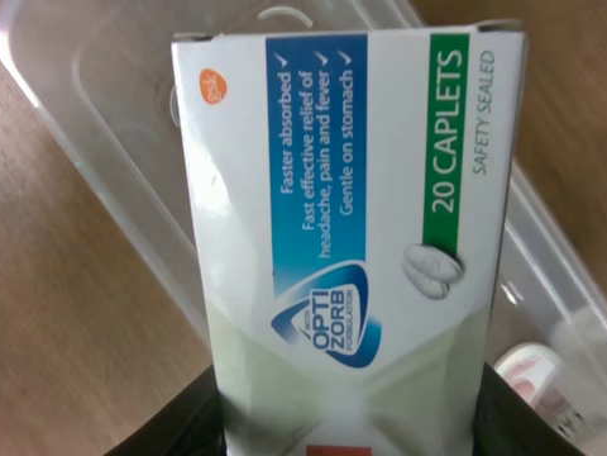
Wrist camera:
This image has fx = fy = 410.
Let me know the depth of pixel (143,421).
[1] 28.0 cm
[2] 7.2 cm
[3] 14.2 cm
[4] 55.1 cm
[1]

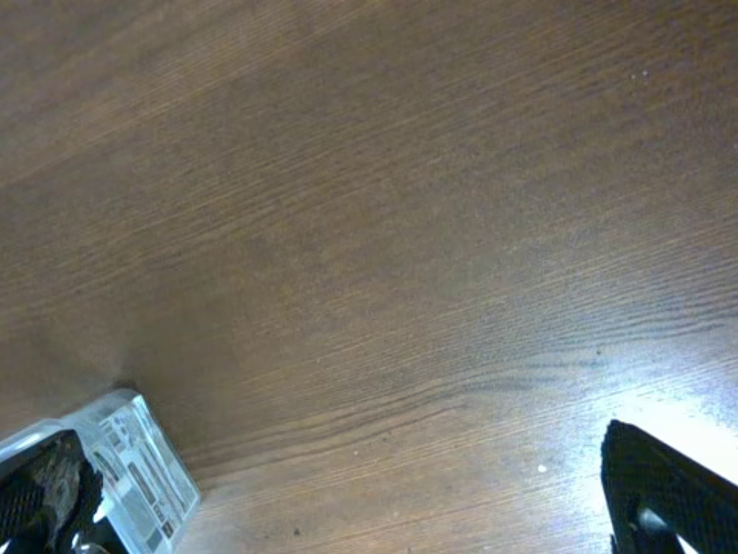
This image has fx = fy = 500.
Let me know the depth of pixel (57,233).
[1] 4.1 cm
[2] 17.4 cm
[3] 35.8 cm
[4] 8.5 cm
[3]

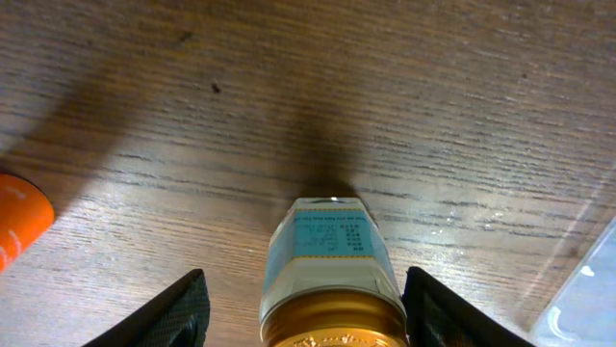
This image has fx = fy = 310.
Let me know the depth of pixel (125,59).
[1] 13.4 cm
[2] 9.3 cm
[2]

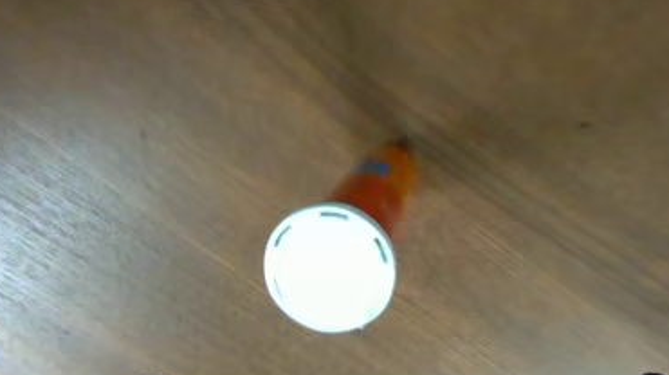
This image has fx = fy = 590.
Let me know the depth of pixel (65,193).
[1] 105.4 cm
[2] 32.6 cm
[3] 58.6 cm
[2]

